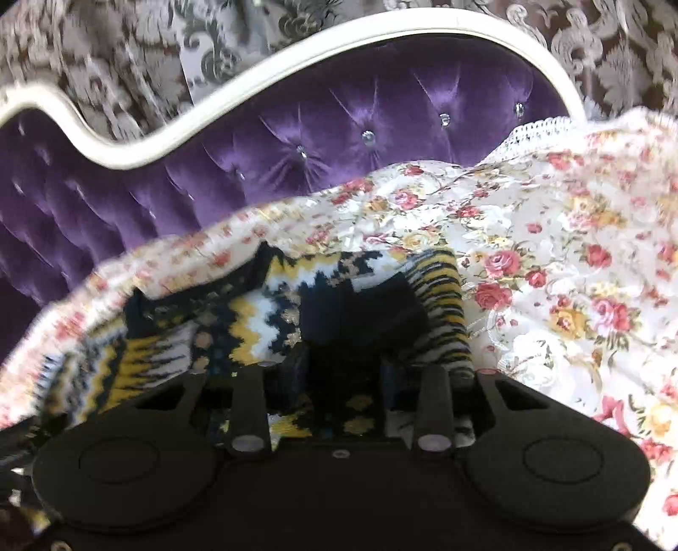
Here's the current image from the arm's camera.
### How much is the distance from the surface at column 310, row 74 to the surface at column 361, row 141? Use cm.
10.4

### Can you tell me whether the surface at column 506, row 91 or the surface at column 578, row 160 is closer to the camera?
surface at column 578, row 160

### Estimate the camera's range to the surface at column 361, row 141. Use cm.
33.8

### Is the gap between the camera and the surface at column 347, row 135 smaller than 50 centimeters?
Yes

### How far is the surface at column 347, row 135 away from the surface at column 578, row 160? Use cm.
25.9

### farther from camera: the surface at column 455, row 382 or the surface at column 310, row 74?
surface at column 310, row 74

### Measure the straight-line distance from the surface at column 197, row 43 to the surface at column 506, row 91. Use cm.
39.1

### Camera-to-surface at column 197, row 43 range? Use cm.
29.6

